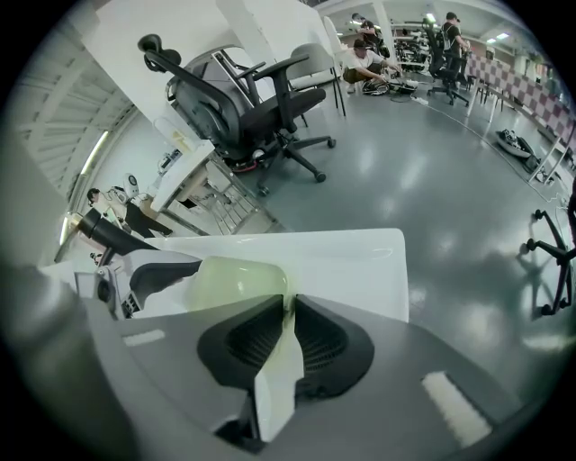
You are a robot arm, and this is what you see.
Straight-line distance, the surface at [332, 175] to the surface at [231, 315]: 83.7 centimetres.
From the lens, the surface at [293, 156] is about 79.0 centimetres away.
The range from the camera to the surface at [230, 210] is 121.5 centimetres.
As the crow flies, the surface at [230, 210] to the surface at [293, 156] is 77.5 centimetres.
